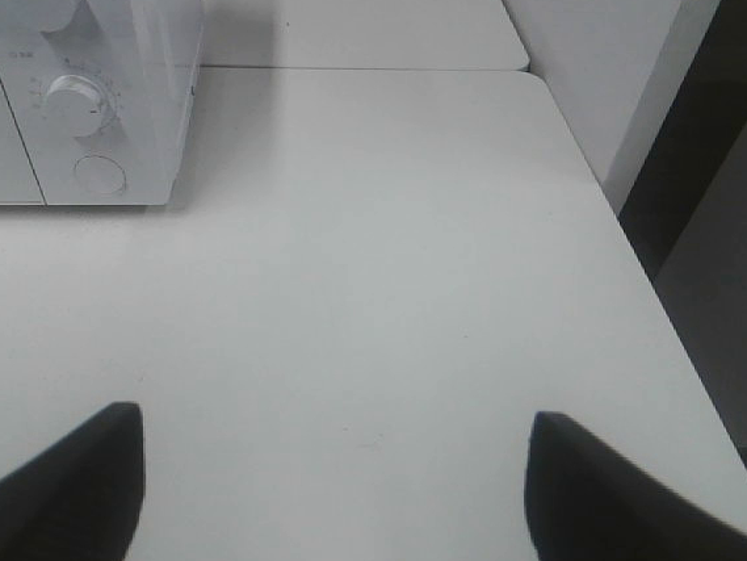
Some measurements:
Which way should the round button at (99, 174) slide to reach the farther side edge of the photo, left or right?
right
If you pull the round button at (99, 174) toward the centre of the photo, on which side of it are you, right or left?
right
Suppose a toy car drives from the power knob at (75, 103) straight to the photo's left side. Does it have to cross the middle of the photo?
no
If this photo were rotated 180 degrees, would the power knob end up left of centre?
no
